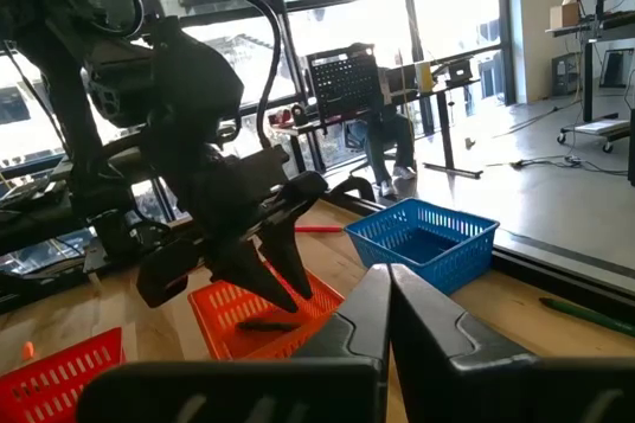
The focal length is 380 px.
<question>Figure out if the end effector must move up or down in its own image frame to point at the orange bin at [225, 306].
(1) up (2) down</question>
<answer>(2)</answer>
